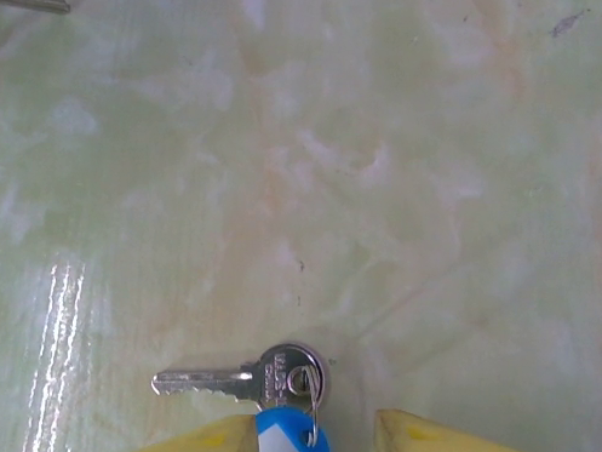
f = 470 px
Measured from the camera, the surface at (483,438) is 108 mm away.
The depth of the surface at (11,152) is 132 mm.
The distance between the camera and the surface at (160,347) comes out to 118 mm.
